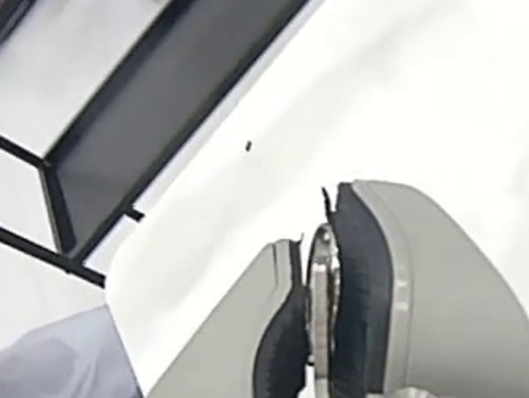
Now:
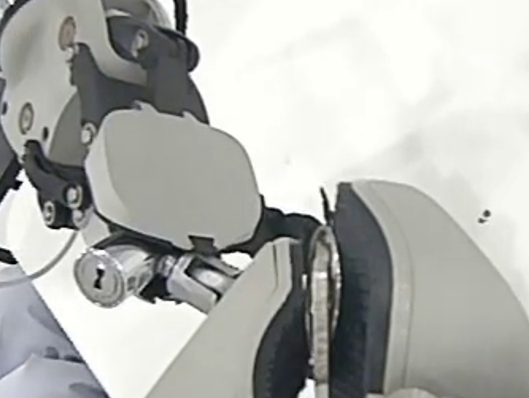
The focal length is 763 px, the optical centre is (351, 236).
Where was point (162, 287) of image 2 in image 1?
out of view
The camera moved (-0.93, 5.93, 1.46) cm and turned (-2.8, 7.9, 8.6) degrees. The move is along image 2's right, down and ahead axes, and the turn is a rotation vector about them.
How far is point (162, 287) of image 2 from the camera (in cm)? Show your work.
In image 1: out of view, so can't triangulate
Estimated depth ≈ 23.2 cm
